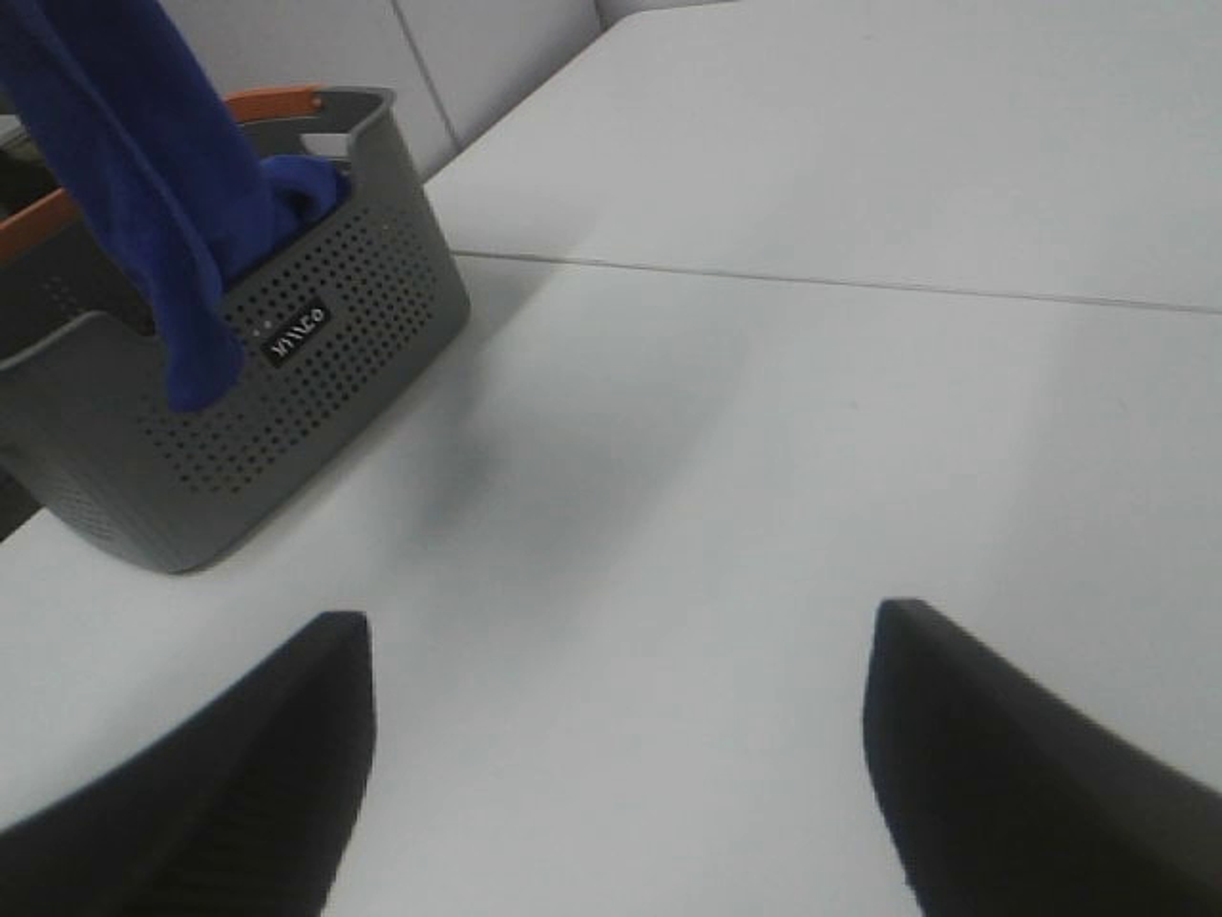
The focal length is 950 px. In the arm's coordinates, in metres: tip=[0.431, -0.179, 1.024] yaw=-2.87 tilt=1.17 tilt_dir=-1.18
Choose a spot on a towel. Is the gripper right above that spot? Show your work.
Towel: at (134, 172)
Spot straight below the gripper: below the picture
Gap right in the picture ≈ -0.219 m
Gap up in the picture ≈ 0.306 m
Picture right, in the arm's axes = (cos(yaw), sin(yaw)) = (cos(-2.87), sin(-2.87)) = (-0.963, -0.268)
Picture up, in the arm's axes = (-sin(yaw), cos(yaw)) = (0.268, -0.963)
Move = gap right × picture right + gap up × picture up = -0.219 × (-0.963, -0.268) + 0.306 × (0.268, -0.963) = (0.293, -0.236) m
Goal = tip + move = (0.431, -0.179) + (0.293, -0.236) = (0.724, -0.415) m
Length of the move = √(0.293² + (-0.236)²) = 0.376 m
Lined up (within 0.02 m)? 0.376 ≥ 0.02, so no
